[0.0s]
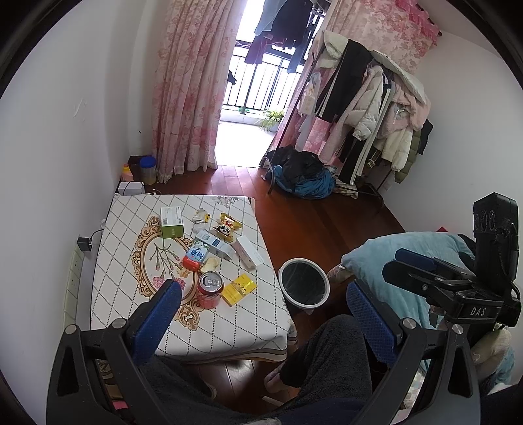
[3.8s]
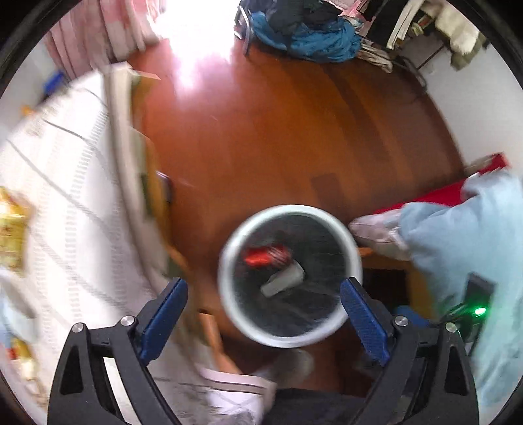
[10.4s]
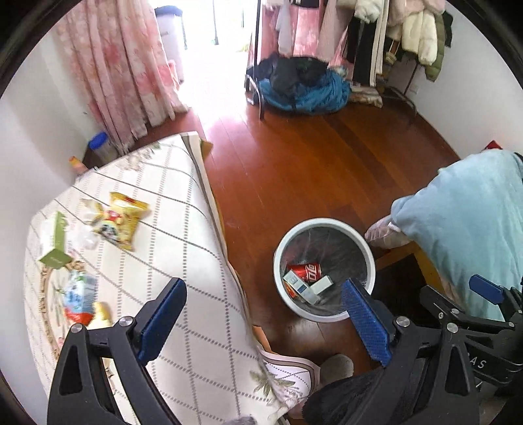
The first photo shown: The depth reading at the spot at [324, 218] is 1.63 m.
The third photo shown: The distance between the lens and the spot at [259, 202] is 0.81 m.
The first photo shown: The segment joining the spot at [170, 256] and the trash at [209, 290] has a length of 0.21 m.
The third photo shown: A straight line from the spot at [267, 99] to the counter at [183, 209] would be 0.97 m long.
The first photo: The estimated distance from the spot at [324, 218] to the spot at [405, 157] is 0.91 m.
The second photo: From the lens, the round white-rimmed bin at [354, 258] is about 0.34 m away.
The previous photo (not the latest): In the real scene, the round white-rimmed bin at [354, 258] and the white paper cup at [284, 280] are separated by 0.21 m, point to point.
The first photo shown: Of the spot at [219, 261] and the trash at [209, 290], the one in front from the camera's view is the trash at [209, 290].
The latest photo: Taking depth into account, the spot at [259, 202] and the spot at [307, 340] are 0.55 m apart.
